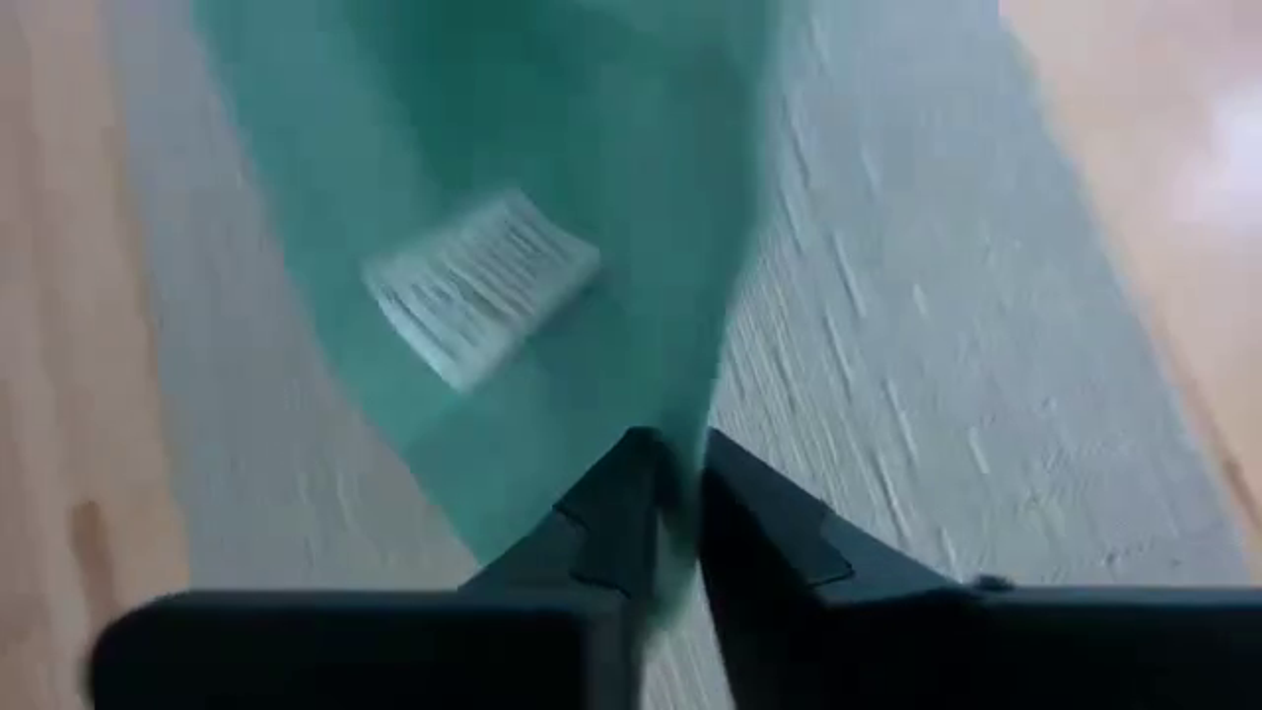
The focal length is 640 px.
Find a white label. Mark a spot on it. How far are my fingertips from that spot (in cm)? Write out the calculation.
Where the fingertips would meet: pixel (694, 467), depth ~ 10.9 cm
White label: pixel (480, 283), depth ~ 23.6 cm
Forward = object depth - fingertip depth = 23.6 - 10.9 = 12.7 cm
Right of the fingertips ~ -6.7 cm
Down from the fingertips ~ -4.6 cm
Total distance = sqrt(forward**2 + right**2 + down**2) = sqrt(12.7**2 + (-6.7)**2 + (-4.6)**2) = 15.1 cm
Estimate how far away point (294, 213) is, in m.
0.251
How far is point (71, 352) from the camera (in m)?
0.259
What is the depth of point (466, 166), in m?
0.247
